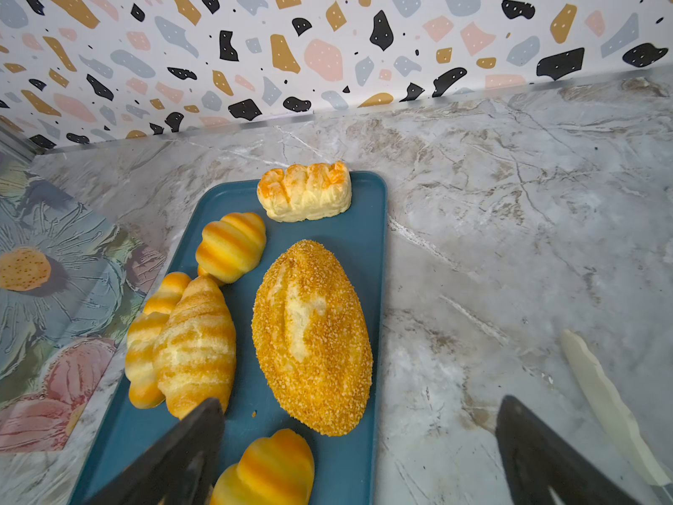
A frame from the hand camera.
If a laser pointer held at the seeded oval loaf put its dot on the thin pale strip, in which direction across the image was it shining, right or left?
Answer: right
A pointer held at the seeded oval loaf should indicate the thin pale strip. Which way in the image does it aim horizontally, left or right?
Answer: right
